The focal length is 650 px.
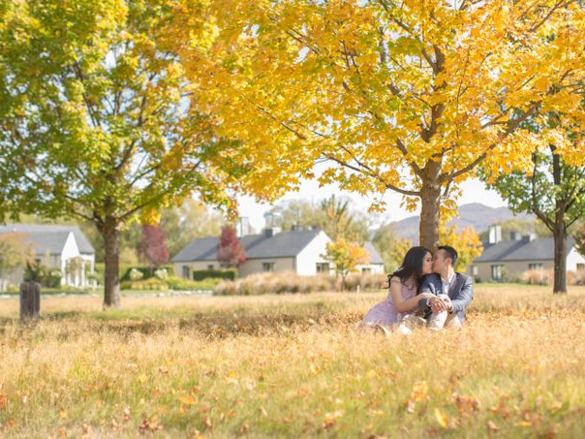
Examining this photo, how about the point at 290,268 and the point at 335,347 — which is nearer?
the point at 335,347

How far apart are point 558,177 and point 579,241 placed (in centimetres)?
2604

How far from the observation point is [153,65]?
16880 millimetres

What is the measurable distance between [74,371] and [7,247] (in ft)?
144

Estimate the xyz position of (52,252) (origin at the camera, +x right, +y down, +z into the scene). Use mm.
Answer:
(-20546, 2822, 55755)

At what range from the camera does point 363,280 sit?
34248 millimetres

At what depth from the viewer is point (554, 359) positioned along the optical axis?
5.95 metres

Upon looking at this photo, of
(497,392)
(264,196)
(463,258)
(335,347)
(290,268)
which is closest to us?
(497,392)

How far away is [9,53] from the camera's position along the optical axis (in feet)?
51.4

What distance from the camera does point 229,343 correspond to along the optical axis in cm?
836

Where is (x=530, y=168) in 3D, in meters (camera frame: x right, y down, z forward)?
(3.92, -0.85, 10.78)

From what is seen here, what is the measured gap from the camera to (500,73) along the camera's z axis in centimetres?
1048

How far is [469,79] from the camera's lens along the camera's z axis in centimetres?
984

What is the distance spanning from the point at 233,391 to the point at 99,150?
10.8 m

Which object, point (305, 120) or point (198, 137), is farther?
point (198, 137)

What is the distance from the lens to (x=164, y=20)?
17303 mm

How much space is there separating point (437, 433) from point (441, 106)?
7.67 m

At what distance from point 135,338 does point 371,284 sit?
26049mm

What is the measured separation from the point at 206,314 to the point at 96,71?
6851 mm

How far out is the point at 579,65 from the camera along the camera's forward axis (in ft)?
32.4

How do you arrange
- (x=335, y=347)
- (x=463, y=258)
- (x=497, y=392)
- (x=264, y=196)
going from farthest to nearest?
(x=463, y=258) > (x=264, y=196) > (x=335, y=347) > (x=497, y=392)

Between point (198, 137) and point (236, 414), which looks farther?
point (198, 137)

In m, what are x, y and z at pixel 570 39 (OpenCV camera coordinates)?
(4.22, -2.73, 9.92)
